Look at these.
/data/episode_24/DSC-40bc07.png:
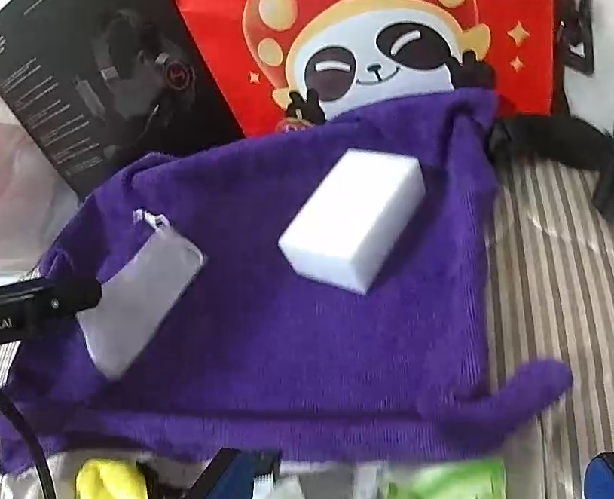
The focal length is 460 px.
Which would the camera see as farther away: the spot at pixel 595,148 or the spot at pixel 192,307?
The spot at pixel 192,307 is further.
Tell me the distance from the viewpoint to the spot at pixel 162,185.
36.9 centimeters or so.
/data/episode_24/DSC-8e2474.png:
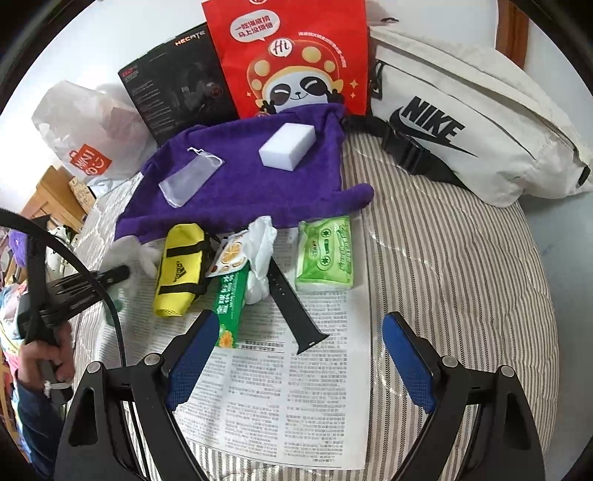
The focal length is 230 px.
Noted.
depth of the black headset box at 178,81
Somewhere near 27.5 centimeters.
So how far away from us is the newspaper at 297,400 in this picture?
The newspaper at 297,400 sits about 17.1 centimeters away.
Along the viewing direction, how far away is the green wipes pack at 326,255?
The camera is 20.4 centimeters from the green wipes pack at 326,255.
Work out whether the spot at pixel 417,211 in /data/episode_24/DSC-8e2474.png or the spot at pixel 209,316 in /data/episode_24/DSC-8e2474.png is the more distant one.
The spot at pixel 417,211 in /data/episode_24/DSC-8e2474.png sits farther back.
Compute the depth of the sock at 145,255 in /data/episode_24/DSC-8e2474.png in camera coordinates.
That's 22.5 centimeters.
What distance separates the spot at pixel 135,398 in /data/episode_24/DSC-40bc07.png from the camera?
It's about 27.1 centimeters away.
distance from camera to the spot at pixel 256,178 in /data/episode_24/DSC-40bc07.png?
About 34.3 centimeters from the camera.
